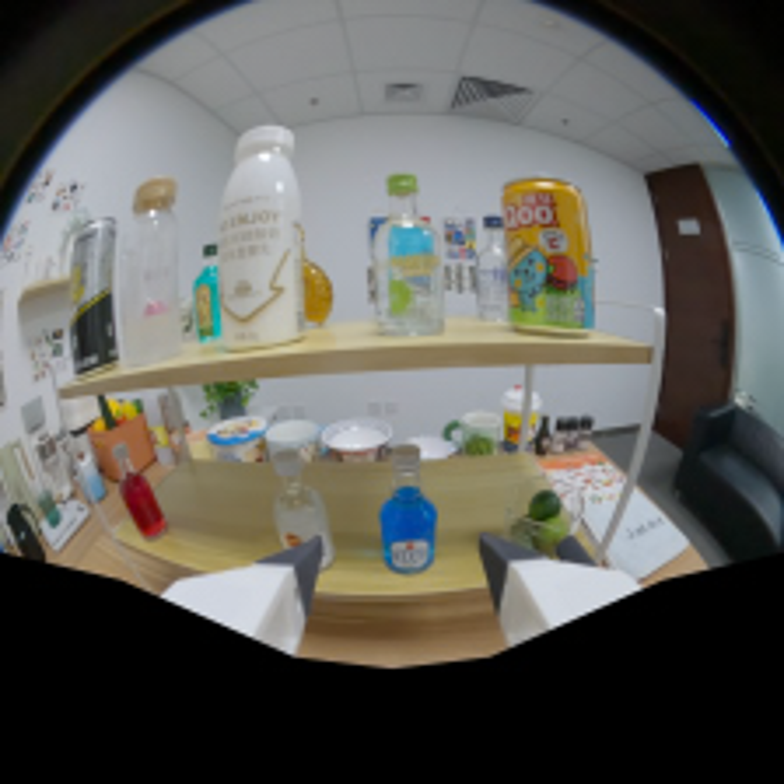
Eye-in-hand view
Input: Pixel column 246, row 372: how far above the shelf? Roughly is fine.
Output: Its height is 6 in.
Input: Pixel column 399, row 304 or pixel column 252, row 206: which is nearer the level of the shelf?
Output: It's pixel column 399, row 304.
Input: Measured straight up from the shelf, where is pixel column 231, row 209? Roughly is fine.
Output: It's 10 in up.
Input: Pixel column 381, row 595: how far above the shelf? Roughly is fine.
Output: Its height is 0 in.
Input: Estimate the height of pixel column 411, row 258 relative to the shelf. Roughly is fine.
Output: It's 8 in up.
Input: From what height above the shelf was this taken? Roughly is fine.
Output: It's 8 in up.
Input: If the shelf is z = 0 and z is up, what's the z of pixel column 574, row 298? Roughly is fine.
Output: It's 8 in up.
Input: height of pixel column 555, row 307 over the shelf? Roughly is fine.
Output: It's 7 in up.
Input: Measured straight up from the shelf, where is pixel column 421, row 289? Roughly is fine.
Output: It's 8 in up.
